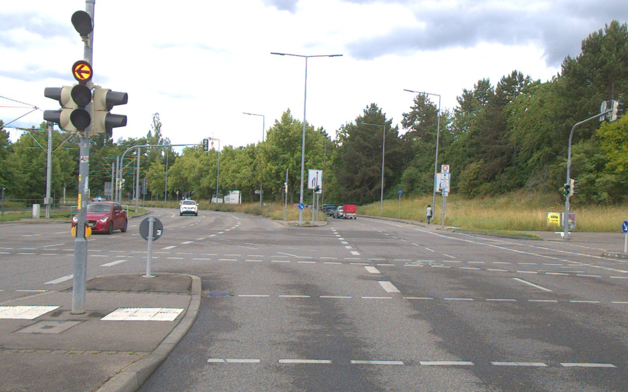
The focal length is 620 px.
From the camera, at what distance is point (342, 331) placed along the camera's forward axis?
24.6 ft

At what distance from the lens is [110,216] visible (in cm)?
2930

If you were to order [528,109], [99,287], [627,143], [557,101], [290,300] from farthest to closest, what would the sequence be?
1. [528,109]
2. [557,101]
3. [627,143]
4. [99,287]
5. [290,300]

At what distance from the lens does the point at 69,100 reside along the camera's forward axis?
8.01m

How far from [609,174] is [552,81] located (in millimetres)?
22343

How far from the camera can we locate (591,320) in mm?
8278

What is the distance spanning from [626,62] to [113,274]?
170 feet

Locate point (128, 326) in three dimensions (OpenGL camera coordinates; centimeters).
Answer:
(-222, -149, -745)

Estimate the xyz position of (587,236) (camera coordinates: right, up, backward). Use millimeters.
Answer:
(15115, -2140, -33666)

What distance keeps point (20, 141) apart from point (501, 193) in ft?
194

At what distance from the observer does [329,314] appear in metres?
8.42

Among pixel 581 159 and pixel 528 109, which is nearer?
pixel 581 159

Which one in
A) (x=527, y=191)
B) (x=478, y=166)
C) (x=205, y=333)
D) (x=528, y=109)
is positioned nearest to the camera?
(x=205, y=333)

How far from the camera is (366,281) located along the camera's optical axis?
39.9 feet

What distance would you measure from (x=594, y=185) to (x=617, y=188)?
1783 mm

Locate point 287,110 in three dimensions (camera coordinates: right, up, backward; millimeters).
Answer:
(-2760, 8423, -63701)

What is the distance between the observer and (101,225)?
28.7m

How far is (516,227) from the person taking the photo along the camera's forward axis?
39.3m

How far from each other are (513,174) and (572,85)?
55.3ft

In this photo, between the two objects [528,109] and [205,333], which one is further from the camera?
[528,109]

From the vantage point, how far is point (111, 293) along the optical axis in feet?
32.6

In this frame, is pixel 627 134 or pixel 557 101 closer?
pixel 627 134

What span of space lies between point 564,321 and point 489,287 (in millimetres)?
3308
